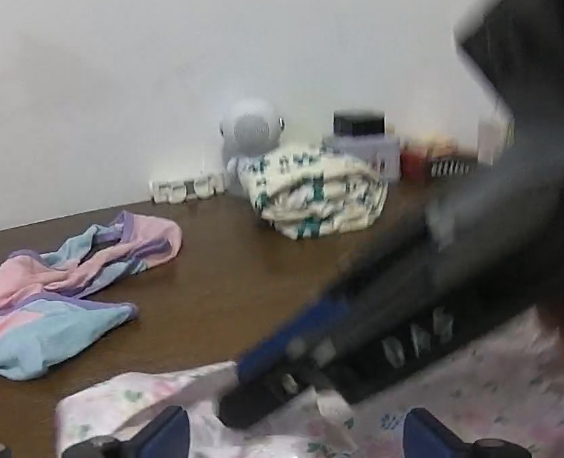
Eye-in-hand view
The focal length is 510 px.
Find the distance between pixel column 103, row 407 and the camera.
Approx. 194 mm.

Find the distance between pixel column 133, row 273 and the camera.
Approx. 476 mm.

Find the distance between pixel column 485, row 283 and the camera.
Approx. 121 mm.

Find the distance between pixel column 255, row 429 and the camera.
Approx. 196 mm.

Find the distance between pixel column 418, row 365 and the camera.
Approx. 136 mm.

